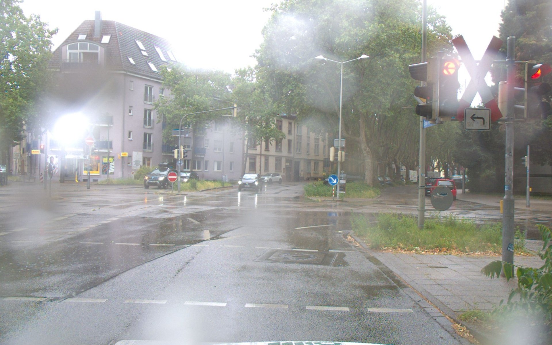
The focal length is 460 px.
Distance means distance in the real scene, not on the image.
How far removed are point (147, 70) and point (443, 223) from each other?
50.3 meters

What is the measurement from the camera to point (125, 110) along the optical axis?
52911mm

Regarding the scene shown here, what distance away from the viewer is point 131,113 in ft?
177

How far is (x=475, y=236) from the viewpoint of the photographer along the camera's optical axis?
1044cm

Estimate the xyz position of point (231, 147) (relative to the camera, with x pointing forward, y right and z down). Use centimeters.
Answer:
(7040, -749, -320)

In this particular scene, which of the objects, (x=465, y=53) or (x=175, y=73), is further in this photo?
(x=175, y=73)

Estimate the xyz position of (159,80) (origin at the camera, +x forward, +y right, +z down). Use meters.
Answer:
(57.08, -14.82, -10.42)

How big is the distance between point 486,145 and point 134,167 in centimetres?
3499

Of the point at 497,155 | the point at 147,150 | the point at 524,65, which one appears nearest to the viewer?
the point at 524,65

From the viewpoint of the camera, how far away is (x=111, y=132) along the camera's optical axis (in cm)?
5263

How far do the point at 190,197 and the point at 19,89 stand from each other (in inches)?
698

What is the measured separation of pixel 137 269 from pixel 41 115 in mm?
36236

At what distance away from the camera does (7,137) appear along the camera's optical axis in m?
56.7

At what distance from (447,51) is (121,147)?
50083mm

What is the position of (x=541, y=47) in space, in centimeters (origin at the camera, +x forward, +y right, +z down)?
(671, 377, -168)

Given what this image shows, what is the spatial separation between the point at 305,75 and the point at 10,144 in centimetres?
4269

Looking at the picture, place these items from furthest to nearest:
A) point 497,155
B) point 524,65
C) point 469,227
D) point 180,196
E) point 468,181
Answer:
point 468,181, point 497,155, point 180,196, point 469,227, point 524,65

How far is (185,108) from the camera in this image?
58257 millimetres

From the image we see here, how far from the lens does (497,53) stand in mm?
7022

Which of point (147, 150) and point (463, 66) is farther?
point (147, 150)

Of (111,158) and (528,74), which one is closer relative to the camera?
(528,74)

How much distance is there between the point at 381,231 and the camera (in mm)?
10826

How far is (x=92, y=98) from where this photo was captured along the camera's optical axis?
51766 mm
